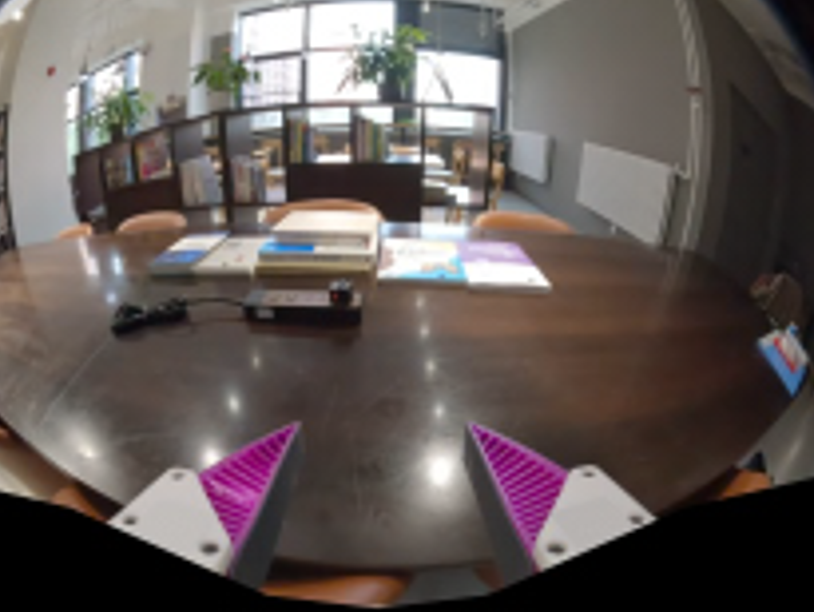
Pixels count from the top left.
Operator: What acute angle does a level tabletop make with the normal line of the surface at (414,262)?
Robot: 89°.
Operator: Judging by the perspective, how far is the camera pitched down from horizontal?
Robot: 31°.
